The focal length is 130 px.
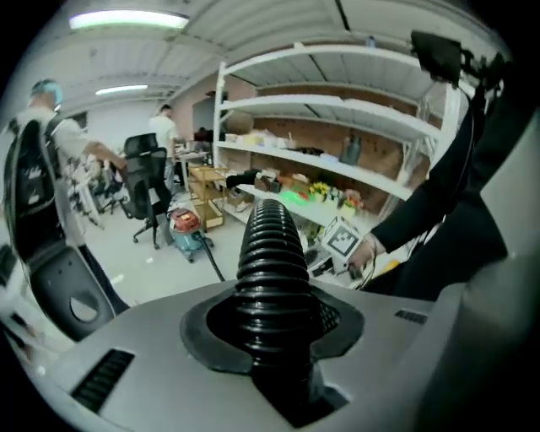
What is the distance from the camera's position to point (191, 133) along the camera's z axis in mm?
2723

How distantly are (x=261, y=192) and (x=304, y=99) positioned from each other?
0.87m

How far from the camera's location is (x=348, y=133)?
1101mm

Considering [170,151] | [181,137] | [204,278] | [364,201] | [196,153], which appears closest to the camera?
[204,278]

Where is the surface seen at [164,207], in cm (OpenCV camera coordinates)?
(-122.7, -8.9, 122.3)

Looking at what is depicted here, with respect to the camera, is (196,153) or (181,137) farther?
(181,137)

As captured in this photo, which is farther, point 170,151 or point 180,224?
point 170,151

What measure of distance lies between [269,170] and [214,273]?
4.611 feet

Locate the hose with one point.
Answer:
(271,254)

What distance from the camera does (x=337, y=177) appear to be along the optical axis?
1215mm

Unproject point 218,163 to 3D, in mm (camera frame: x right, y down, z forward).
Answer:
(-681, -682, 1523)

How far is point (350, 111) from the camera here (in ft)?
2.21

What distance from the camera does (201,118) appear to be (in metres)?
1.67

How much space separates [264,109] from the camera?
112.2cm

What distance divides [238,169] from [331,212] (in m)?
1.81

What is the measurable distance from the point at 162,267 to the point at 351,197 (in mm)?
1908

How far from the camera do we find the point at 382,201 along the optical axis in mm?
1125

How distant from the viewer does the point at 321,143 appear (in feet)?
4.29
